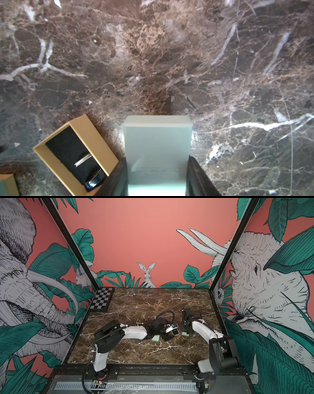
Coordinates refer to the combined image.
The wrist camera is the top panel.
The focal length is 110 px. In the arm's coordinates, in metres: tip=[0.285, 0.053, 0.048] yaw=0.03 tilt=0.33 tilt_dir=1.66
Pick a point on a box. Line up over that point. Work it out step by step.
Box: at (95, 135)
Spot straight below the gripper: (156, 163)
Error right in the picture ≈ -0.069 m
Error up in the picture ≈ 0.008 m
Picture right, in the arm's axes = (cos(yaw), sin(yaw)) = (cos(0.03), sin(0.03)) = (1.000, 0.030)
Picture up, in the arm's axes = (-sin(yaw), cos(yaw)) = (-0.030, 1.000)
Move = error right · picture right + error up · picture up = -0.069 · (1.000, 0.030) + 0.008 · (-0.030, 1.000) = (-0.069, 0.006) m
Goal = tip + move = (0.285, 0.053) + (-0.069, 0.006) = (0.216, 0.059) m
Length of the move = √((-0.069)² + 0.006²) = 0.069 m
Already lined up (within 0.02 m)? 0.069 ≥ 0.02, so no
